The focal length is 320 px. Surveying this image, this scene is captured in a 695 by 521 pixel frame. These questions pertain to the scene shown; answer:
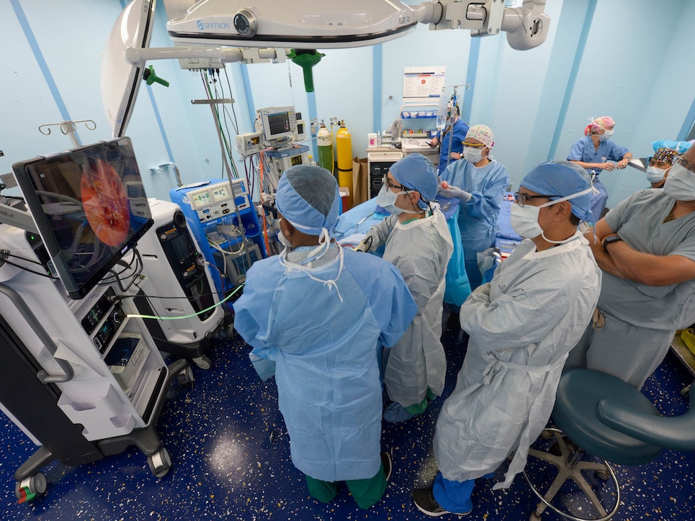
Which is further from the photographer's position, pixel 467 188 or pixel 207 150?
pixel 207 150

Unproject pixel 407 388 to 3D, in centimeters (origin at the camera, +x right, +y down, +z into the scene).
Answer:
(33, 70, 173)

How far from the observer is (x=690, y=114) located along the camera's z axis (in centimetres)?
319

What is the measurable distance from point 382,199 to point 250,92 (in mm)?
4001

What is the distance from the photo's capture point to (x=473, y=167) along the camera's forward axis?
2.45 meters

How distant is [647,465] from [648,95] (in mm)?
4252

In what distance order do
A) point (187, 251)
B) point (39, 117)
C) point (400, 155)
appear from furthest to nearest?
point (400, 155) > point (39, 117) > point (187, 251)

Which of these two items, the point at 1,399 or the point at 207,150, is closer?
the point at 1,399

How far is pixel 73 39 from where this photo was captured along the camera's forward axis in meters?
3.02

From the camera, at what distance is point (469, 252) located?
2.45 meters

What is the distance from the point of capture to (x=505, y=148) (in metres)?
4.26

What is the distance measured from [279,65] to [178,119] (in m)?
1.51

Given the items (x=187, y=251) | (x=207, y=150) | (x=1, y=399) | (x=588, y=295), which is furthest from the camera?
(x=207, y=150)

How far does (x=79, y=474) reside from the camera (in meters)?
1.76

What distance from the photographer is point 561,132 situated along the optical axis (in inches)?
159

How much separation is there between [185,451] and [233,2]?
209 cm

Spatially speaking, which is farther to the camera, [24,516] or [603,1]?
[603,1]

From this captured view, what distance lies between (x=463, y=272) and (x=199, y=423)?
75.1 inches

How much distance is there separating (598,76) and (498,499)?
14.8ft

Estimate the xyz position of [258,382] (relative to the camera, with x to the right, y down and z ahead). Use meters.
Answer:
(-0.60, 0.83, 2.21)

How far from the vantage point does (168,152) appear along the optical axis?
13.6 feet

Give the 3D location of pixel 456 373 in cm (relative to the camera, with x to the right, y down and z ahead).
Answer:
(75, 78, 218)

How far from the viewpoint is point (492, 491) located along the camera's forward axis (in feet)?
5.12
